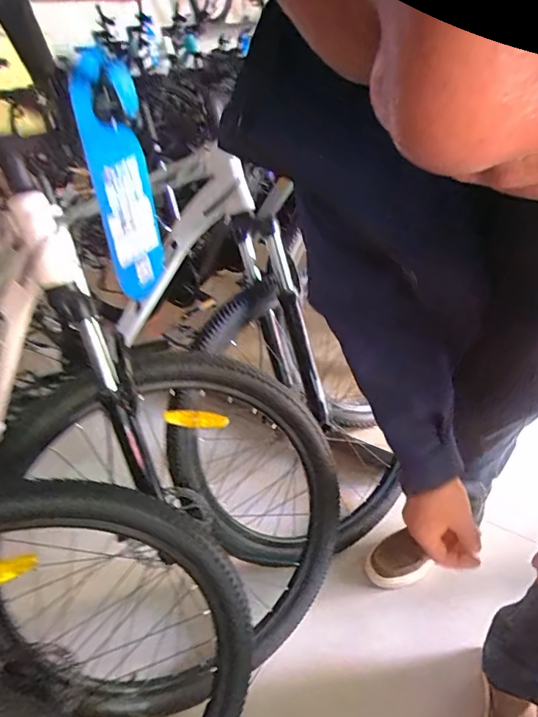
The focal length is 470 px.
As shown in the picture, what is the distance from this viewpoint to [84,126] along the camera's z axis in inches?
19.01

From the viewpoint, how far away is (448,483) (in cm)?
57.0

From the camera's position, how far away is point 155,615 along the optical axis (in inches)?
30.98

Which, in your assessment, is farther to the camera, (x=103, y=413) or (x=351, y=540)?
(x=351, y=540)

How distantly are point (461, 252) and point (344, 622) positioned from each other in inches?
32.77

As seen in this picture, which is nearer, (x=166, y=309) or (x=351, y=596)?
(x=351, y=596)

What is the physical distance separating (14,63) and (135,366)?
1.934 metres

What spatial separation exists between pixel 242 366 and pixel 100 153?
0.415 meters

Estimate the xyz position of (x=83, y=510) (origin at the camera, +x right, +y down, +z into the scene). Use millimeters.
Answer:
(-235, 192, 598)

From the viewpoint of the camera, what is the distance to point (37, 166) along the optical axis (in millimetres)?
726

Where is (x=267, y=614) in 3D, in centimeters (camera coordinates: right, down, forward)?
(-0.2, 50.9, 94.0)

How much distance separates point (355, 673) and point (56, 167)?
1.102m

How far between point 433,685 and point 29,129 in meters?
2.448

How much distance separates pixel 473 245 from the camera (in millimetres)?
498

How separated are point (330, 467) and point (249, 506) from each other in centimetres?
18.7

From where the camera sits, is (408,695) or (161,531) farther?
(408,695)

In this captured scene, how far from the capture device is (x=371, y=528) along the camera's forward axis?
111.2cm

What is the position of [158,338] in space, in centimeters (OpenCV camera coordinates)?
(-30.0, -5.5, 128.6)

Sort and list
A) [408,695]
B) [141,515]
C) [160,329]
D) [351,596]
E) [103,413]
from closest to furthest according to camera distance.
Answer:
[141,515] → [103,413] → [408,695] → [351,596] → [160,329]

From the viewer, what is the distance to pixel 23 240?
0.653 metres

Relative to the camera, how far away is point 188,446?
35.93 inches

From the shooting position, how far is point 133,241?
0.595 meters

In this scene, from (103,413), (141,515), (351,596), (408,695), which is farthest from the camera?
(351,596)
